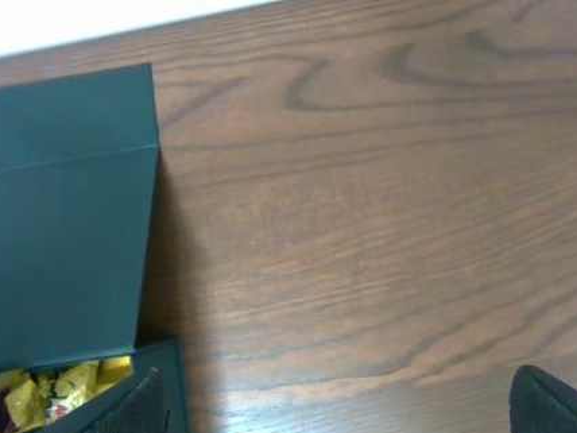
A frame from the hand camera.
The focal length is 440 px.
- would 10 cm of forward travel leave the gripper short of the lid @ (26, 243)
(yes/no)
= yes
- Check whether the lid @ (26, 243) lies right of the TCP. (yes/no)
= no
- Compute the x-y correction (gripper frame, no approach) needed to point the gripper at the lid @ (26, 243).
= left by 23.8 cm, then down by 7.0 cm
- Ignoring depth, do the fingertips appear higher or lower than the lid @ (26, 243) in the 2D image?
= lower
